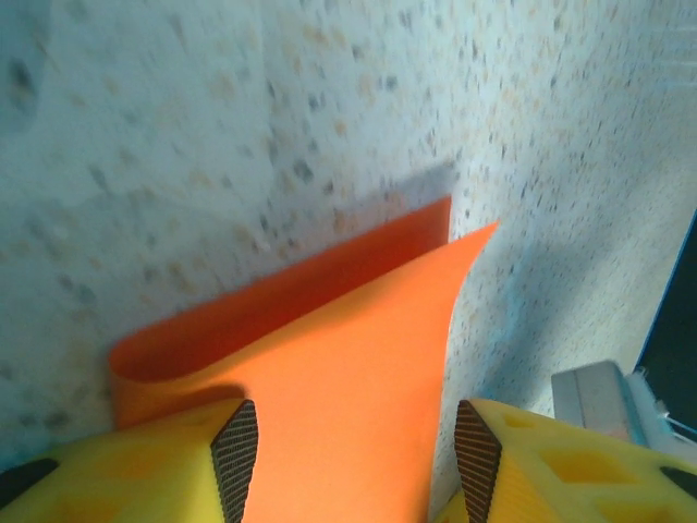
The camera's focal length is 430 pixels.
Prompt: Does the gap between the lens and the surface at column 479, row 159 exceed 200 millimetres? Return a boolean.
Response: False

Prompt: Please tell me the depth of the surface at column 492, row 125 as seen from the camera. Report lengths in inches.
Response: 4.8 inches.

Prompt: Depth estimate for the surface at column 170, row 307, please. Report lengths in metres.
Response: 0.073 metres.

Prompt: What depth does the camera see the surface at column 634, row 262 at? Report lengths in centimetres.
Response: 31.1 centimetres.

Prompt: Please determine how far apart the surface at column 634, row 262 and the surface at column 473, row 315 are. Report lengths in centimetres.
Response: 22.9 centimetres.

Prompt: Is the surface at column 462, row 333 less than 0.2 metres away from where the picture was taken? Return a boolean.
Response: True

